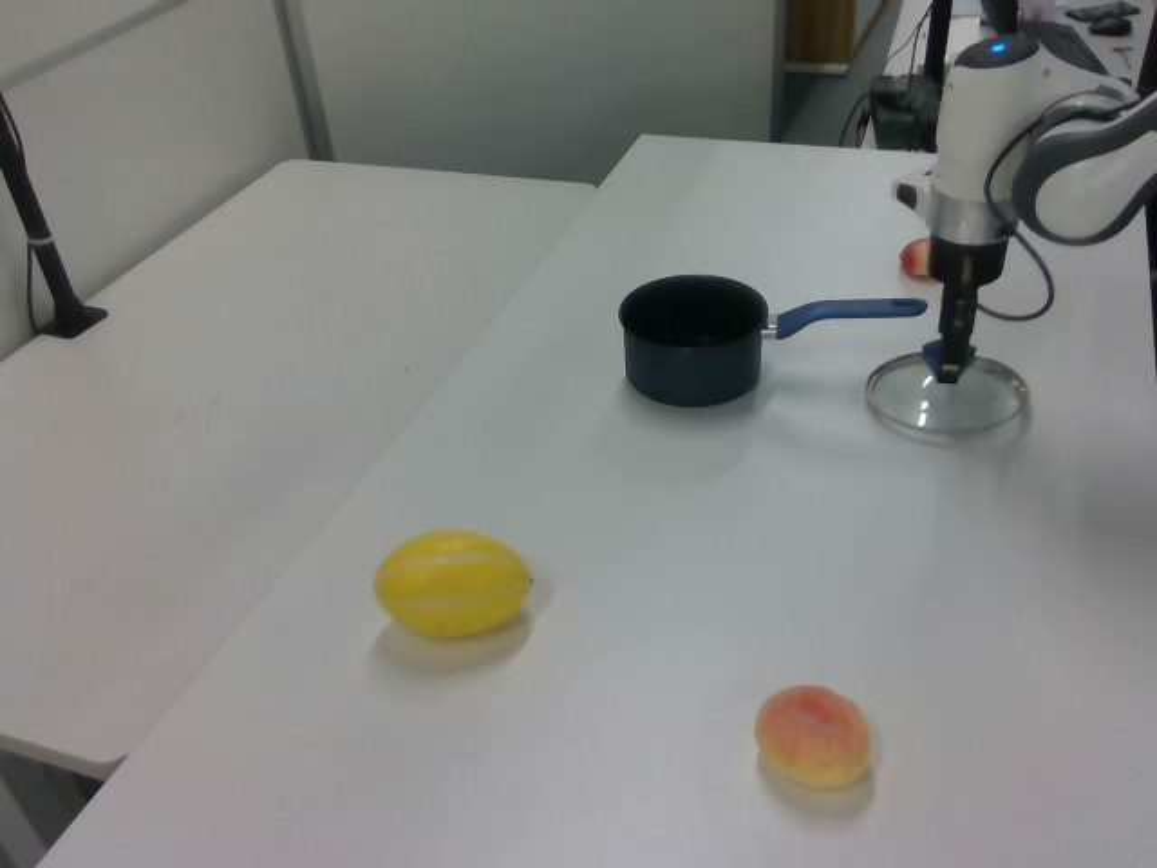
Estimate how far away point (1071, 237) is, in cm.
93.3
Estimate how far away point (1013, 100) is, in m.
0.966
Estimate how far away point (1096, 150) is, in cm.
89.0
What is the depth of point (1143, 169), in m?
0.883
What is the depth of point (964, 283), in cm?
109.9
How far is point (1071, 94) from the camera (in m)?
0.964
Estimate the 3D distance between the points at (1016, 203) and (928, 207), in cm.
13.4
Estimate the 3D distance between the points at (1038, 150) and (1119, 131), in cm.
6.6
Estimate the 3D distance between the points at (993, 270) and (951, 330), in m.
0.070
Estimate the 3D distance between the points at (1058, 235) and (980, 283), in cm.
16.3
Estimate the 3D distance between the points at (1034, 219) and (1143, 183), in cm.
8.6
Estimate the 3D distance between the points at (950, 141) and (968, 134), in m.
0.021
